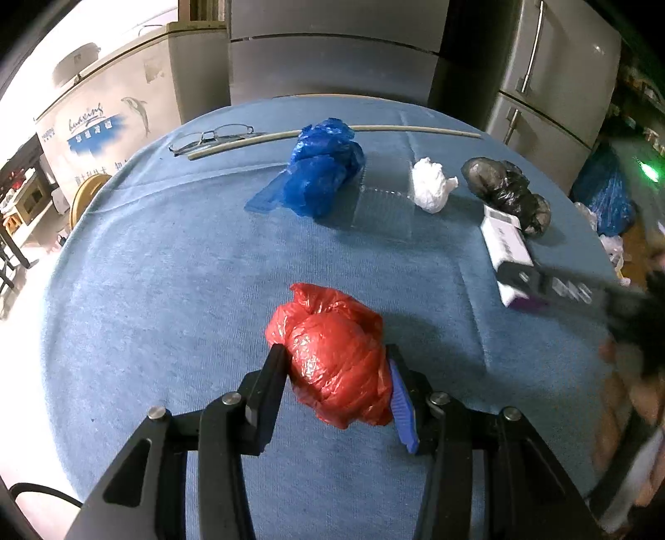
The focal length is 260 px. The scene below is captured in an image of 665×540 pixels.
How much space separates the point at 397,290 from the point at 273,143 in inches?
10.30

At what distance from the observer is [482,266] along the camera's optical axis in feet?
0.645

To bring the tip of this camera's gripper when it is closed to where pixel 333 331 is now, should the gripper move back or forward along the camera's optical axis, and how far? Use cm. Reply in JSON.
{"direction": "back", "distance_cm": 2.3}

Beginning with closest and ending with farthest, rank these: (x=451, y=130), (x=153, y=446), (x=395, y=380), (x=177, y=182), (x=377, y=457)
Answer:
(x=153, y=446), (x=395, y=380), (x=377, y=457), (x=177, y=182), (x=451, y=130)

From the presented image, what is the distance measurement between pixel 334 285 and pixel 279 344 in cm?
7.4

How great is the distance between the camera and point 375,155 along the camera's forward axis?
0.292 meters

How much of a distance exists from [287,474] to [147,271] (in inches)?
7.21

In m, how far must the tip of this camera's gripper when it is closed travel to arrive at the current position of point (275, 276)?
0.073

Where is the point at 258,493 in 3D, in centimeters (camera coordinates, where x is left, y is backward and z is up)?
(3.9, -9.7, -11.1)

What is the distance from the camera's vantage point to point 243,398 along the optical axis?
0.075 meters

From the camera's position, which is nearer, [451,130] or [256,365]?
[256,365]

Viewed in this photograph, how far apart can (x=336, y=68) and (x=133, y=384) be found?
0.745 meters

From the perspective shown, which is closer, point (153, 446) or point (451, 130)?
point (153, 446)

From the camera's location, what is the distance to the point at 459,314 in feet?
0.551

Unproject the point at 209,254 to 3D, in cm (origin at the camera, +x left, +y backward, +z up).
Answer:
(9.7, -18.6, 2.4)

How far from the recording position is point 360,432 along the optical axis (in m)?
0.122

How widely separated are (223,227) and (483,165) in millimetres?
274

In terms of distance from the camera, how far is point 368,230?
20.9cm

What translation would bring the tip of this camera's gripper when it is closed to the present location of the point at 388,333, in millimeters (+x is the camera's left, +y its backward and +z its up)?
(-36, -27, 3)

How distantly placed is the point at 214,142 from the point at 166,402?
1.095 feet

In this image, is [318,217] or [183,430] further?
[318,217]

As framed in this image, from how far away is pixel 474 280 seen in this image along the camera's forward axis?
18.7 cm

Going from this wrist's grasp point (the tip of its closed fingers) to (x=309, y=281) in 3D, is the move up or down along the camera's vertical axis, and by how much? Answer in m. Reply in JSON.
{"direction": "up", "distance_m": 0.036}

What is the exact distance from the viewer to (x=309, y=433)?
4.74 inches

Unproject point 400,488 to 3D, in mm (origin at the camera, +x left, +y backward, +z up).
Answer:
(-38, -103, -112)

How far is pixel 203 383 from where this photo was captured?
130 mm

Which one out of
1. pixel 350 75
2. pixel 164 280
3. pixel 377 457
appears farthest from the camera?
pixel 350 75
